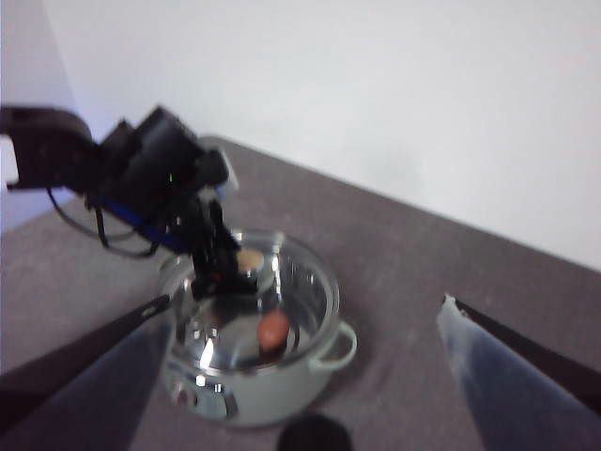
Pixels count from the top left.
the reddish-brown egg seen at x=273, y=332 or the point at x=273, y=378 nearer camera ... The point at x=273, y=378.
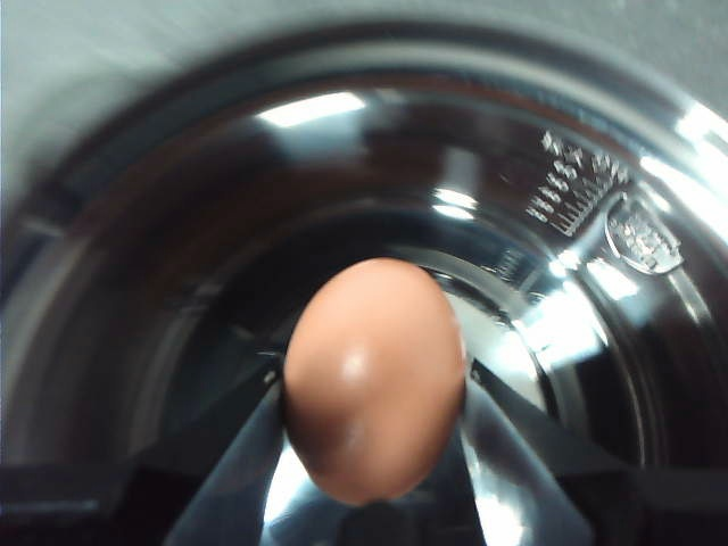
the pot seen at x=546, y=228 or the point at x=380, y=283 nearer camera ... The point at x=380, y=283.
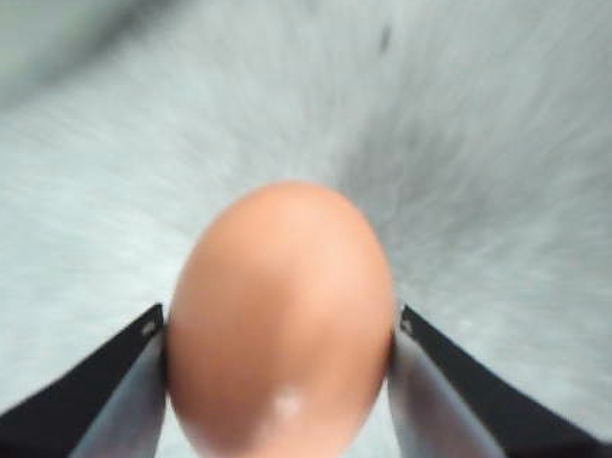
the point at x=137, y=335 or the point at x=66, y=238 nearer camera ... The point at x=137, y=335.
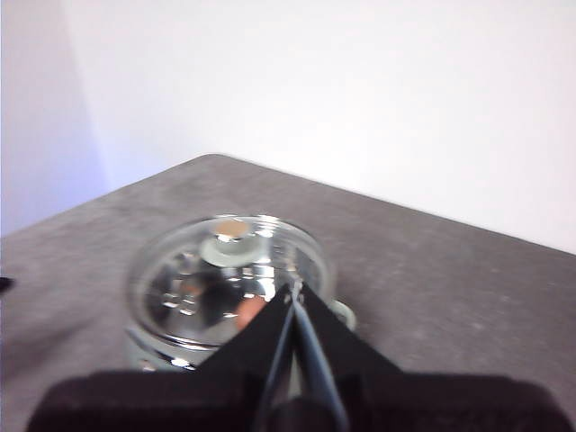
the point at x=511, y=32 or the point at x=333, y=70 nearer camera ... The point at x=511, y=32.
